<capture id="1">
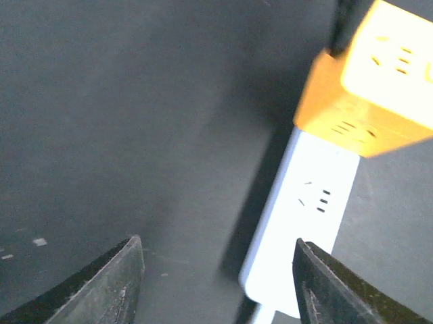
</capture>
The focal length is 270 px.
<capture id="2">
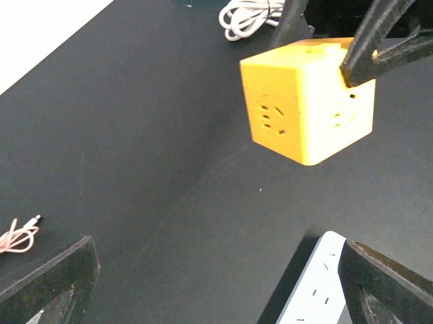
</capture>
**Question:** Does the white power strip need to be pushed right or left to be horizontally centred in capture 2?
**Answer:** Left

